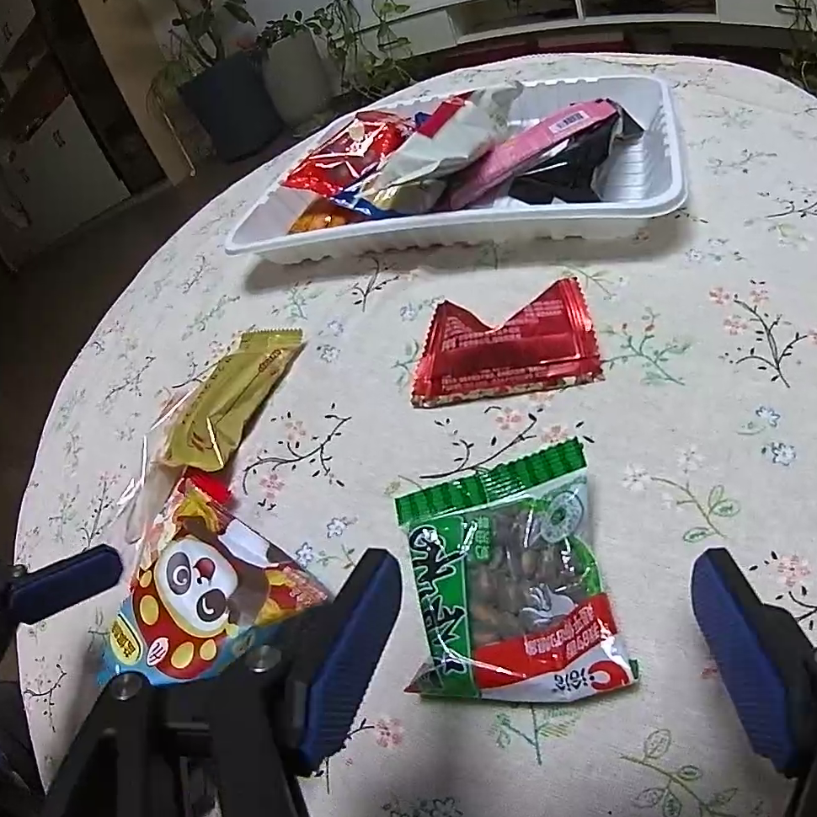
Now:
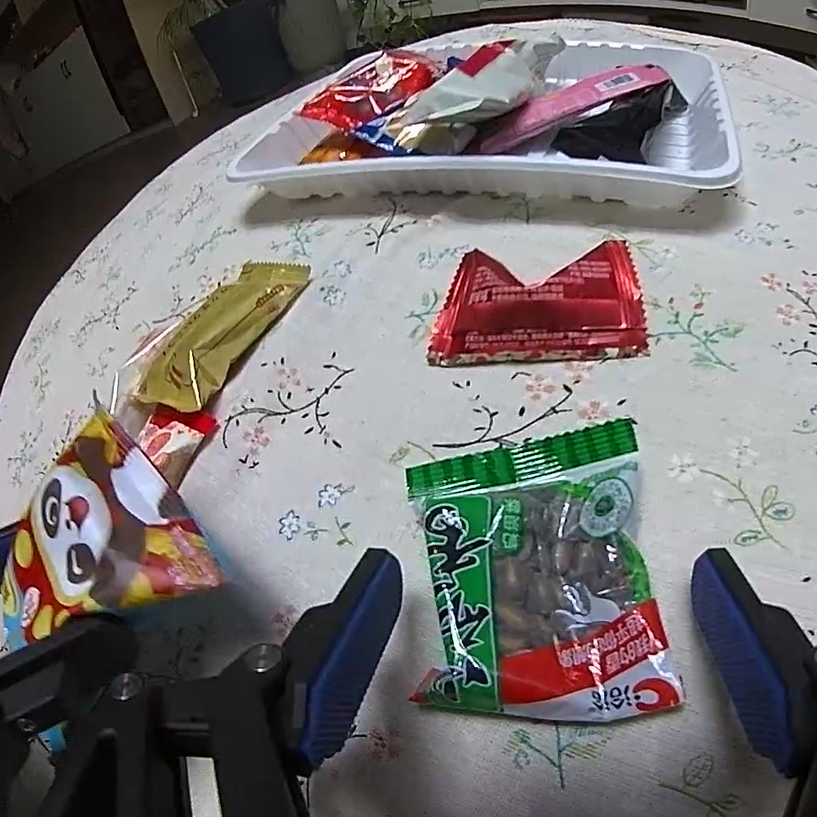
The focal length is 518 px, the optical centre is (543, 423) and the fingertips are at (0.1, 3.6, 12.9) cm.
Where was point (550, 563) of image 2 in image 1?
[518, 570]
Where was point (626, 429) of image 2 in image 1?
[575, 449]
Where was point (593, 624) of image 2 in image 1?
[555, 618]
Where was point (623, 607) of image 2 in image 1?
[577, 601]
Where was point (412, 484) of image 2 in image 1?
[401, 511]
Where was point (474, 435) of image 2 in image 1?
[454, 466]
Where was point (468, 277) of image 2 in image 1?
[440, 327]
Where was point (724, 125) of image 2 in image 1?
[670, 149]
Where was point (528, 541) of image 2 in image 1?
[498, 552]
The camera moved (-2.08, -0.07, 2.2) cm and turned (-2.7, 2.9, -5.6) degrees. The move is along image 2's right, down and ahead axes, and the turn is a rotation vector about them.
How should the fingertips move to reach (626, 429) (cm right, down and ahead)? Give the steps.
In image 1: (575, 449)
Lens distortion: small
Corrected for the turn = (575, 449) rotated by (2.7, -2.9, 5.6) degrees = (547, 426)
Shift in x = 547 - 626 = -79 px
Pixels from centre = 547 - 543 = 4 px
Depth = (focal length * move right - pixels from centre * move ahead) / shift = (518 * (-2.08) - 4 * 2.2) / (-79) = (-1077.44 - 8.8) / (-79) = -1086.24 / (-79) = 13.7 cm
Right of the camera = (x - centre x) * depth / focal length = (626 - 543) * 13.7 / 518 = 2.2 cm
Down from the camera = (y - centre y) * depth / focal length = (429 - 423) * 13.7 / 518 = 0.2 cm
Offset = (right, down, depth) - fingertips = (2.2, 0.2, 13.7) - (0.1, 3.6, 12.9) = (2.1, -3.4, 0.8) cm
If I closed now, would that point be between the fingertips? no
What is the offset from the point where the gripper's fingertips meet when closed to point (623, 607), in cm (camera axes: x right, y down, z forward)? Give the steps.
In image 1: (577, 601)
Lens distortion: small
Corrected for the turn = (577, 601) rotated by (2.7, -2.9, 5.6) degrees = (534, 575)
Shift in x = 534 - 623 = -89 px
Pixels from centre = 534 - 543 = -9 px
Depth = (focal length * move right - pixels from centre * move ahead) / shift = (518 * (-2.08) - (-9) * 2.2) / (-89) = (-1077.44 - (-19.8)) / (-89) = -1057.64 / (-89) = 11.9 cm
Right of the camera ~ 1.9 cm
Down from the camera ~ 4.5 cm
Offset = (right, down, depth) - fingertips = (1.9, 4.5, 11.9) - (0.1, 3.6, 12.9) = (1.8, 0.9, -1.0) cm
If I closed now, would that point be between the fingertips? yes
